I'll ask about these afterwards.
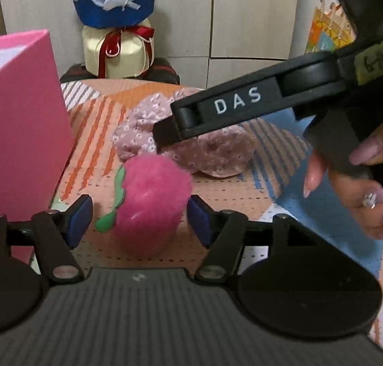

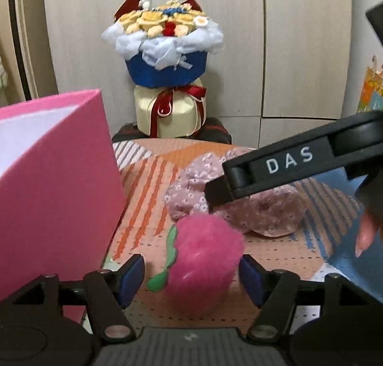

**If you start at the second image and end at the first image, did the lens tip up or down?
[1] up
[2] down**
[2] down

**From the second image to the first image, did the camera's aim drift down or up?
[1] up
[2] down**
[2] down

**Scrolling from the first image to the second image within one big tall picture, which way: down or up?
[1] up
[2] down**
[1] up

